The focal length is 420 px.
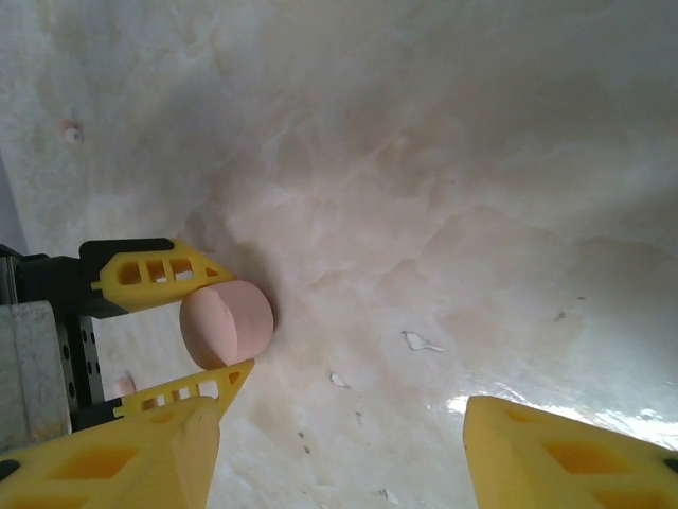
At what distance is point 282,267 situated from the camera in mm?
199

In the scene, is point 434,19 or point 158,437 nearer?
point 158,437

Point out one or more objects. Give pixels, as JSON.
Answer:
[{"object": "tiny pink earbud", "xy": [125, 385]}]

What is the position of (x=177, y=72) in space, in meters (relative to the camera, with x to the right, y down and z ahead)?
(-0.089, -0.102, 0.227)

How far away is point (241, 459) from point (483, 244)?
0.226 metres

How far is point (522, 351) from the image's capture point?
126 millimetres

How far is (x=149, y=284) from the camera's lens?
0.609ft

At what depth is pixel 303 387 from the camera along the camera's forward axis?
20.8 cm

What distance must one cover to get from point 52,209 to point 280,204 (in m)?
0.411

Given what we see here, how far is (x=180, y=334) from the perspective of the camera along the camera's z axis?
297 mm

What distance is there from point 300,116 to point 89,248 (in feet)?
0.347

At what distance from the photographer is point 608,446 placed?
0.068 meters

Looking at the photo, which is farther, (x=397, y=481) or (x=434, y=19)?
(x=397, y=481)

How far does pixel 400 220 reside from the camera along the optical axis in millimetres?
147

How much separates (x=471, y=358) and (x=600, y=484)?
0.265ft

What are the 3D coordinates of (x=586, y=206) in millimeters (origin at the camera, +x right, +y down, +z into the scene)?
(64, -14, 106)

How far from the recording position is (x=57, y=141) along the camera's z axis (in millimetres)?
403

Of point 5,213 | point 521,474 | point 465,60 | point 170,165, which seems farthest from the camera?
point 5,213
